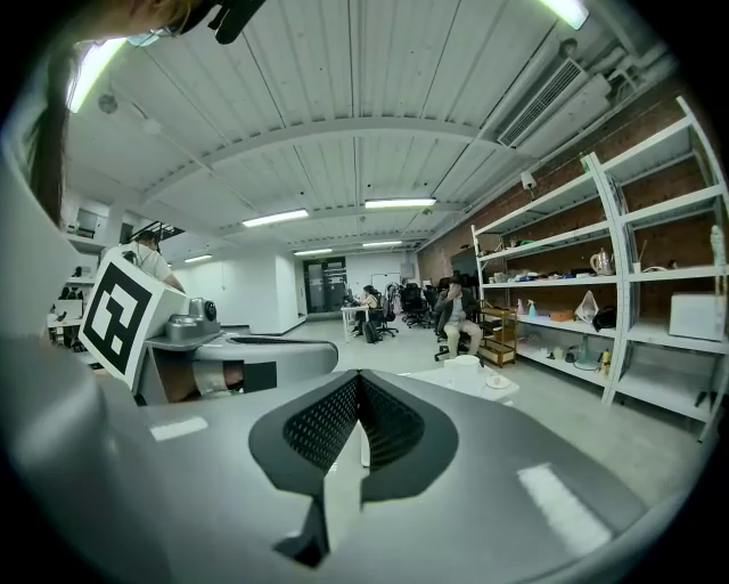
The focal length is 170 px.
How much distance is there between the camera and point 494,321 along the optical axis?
219.9 cm

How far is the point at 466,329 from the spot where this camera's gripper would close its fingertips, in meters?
2.362

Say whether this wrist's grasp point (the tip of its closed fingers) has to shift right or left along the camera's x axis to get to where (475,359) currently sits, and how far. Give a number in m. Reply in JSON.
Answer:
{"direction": "right", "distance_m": 0.637}

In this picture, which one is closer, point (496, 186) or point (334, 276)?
point (496, 186)

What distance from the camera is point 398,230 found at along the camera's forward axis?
5.067 metres

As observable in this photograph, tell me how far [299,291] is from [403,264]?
352.2cm

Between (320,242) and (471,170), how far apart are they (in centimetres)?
428.0

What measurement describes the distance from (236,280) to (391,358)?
4.772m

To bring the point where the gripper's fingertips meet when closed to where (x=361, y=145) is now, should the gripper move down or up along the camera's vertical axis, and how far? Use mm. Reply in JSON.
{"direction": "up", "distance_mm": 1774}

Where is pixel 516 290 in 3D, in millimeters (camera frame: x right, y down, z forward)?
(2478, 29, 2217)

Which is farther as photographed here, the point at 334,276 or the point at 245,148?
the point at 334,276

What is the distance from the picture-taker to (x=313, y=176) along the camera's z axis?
2.231 meters

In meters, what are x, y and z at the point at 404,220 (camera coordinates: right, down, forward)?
(1.140, -1.771, 4.278)

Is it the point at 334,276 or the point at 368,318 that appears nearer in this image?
the point at 368,318

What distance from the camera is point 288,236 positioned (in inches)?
180.56

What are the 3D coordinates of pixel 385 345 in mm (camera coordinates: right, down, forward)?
(463, 1079, 3192)

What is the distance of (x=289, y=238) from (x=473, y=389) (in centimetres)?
527.6

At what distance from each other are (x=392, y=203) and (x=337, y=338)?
9.968 ft

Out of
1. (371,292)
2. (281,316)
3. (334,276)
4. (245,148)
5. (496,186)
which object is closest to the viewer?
(245,148)

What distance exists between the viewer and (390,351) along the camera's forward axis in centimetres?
283.5

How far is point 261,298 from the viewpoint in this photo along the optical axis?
449.4 centimetres

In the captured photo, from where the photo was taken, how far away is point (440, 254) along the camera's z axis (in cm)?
482.0

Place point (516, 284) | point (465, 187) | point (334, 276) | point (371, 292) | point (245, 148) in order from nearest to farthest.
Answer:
1. point (245, 148)
2. point (516, 284)
3. point (465, 187)
4. point (371, 292)
5. point (334, 276)

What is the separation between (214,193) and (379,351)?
3784mm

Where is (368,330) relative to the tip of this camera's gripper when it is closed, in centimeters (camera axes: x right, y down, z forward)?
(15.1, 78.6, 331.0)

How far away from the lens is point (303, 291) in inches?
219.05

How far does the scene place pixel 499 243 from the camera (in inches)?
96.82
